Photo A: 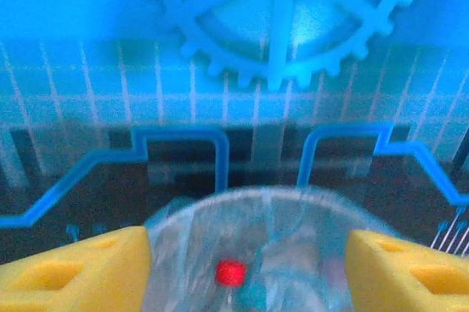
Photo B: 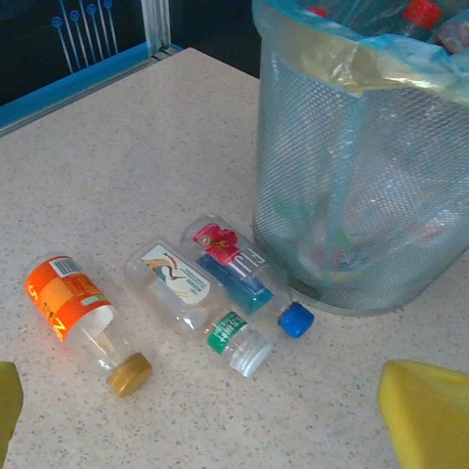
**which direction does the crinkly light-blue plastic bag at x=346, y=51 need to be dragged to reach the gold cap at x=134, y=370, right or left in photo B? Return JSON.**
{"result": "left"}

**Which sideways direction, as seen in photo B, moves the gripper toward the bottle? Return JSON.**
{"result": "left"}

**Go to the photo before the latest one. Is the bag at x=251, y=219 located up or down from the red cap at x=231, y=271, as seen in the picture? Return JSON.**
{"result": "up"}

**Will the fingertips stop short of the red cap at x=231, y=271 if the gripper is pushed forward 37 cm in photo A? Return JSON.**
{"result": false}

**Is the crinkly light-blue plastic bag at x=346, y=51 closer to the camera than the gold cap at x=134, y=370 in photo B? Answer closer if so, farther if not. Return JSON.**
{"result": "closer"}

